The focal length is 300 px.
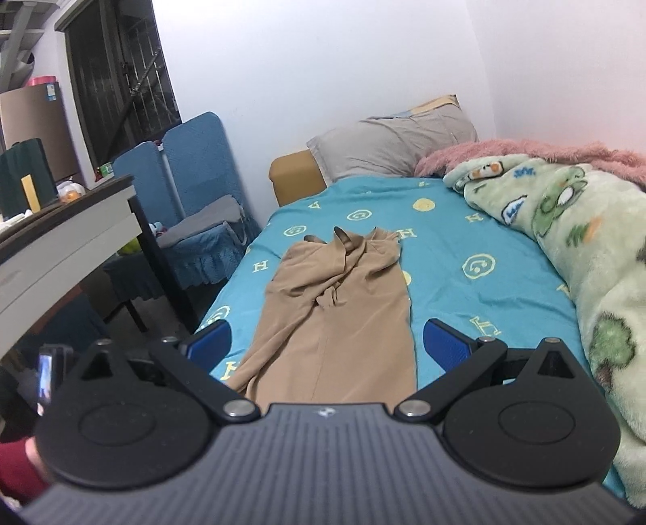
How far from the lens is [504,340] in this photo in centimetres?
35.6

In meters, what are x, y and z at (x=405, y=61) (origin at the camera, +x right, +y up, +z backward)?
(0.347, 0.837, -1.133)

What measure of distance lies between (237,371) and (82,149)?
82.59 inches

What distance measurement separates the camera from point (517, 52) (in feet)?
2.544

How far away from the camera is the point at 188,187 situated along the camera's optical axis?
1433mm

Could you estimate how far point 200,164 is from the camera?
1393mm

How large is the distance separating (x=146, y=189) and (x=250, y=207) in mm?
620

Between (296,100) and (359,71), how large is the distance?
0.319m

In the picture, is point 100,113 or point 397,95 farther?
point 100,113

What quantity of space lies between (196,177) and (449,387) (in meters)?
1.577

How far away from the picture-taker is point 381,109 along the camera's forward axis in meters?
1.239

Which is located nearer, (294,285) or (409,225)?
(294,285)

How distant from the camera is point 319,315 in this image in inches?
19.56

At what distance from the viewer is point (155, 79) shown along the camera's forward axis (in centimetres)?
131.7

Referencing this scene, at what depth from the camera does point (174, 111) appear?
1390mm

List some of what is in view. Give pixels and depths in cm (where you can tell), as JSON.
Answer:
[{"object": "desk", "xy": [69, 226]}, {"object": "green cartoon blanket", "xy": [581, 250], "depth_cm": 30.4}, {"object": "grey pillow", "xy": [388, 150], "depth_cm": 110.5}]

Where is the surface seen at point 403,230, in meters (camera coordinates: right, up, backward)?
(0.188, 0.043, -0.734)
